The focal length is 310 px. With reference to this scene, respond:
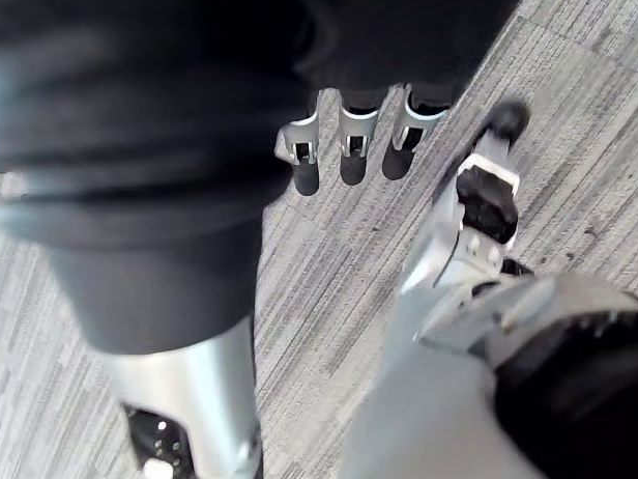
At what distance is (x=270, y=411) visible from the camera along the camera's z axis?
2.139 ft

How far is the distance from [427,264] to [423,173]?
30.2 centimetres

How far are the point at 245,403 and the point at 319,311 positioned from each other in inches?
21.19

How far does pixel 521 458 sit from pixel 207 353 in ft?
0.31

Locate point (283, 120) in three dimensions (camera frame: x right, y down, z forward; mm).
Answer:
(-7, -23, 62)

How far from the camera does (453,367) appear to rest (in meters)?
0.14

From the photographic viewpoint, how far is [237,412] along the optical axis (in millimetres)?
77

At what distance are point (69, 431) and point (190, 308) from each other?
113.6 centimetres

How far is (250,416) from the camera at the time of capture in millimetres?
82

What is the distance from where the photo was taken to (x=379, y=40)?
0.206 feet

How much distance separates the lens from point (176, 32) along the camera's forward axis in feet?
0.15

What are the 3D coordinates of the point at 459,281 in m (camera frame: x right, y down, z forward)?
(0.111, 0.033, 0.251)

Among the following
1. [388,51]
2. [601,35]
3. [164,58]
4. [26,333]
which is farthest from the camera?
[26,333]

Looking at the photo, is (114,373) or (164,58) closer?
(164,58)

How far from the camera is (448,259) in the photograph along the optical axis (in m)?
0.28

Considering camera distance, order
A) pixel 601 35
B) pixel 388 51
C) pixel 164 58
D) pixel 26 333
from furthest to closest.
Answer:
pixel 26 333 > pixel 601 35 > pixel 388 51 > pixel 164 58

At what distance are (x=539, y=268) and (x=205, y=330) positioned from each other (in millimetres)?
578

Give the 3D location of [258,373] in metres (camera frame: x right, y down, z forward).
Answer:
(-0.131, 0.289, 0.663)

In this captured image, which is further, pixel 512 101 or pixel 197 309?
pixel 512 101

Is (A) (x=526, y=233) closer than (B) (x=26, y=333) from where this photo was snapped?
Yes

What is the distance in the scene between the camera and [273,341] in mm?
644

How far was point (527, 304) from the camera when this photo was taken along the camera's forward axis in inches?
5.42

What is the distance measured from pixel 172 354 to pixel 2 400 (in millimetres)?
1363
